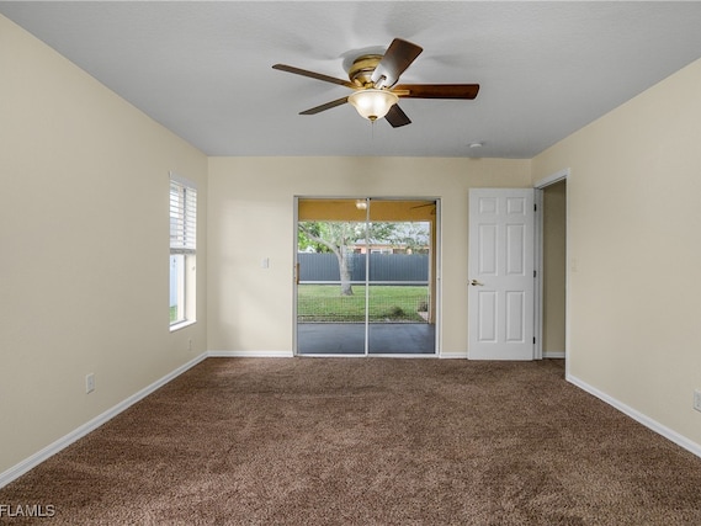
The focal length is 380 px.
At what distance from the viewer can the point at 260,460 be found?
7.58 feet

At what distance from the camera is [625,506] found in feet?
6.01

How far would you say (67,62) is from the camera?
2507 mm

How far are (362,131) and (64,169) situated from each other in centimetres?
239

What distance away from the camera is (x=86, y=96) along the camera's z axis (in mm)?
2705

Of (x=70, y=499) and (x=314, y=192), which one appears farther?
(x=314, y=192)

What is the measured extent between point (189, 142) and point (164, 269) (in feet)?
4.67

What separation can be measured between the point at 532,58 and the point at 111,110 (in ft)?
9.84

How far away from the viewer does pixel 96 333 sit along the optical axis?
2.80 metres

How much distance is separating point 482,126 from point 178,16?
2613mm

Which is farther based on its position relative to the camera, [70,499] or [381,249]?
[381,249]

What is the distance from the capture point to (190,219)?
14.4ft

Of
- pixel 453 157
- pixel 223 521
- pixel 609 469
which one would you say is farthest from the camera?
pixel 453 157

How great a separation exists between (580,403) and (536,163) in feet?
9.06

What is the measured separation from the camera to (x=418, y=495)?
1937 millimetres

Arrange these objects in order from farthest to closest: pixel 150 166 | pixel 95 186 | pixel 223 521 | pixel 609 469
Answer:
1. pixel 150 166
2. pixel 95 186
3. pixel 609 469
4. pixel 223 521

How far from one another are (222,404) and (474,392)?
219 centimetres

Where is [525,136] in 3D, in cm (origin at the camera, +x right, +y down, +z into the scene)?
(176, -127, 379)

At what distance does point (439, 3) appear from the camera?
187cm

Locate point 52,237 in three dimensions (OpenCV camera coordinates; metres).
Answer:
(-1.79, -0.16, 2.39)

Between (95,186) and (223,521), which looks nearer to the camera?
(223,521)

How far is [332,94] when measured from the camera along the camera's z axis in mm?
2923

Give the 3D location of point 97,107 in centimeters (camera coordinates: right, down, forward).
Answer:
(-180, -111, 282)
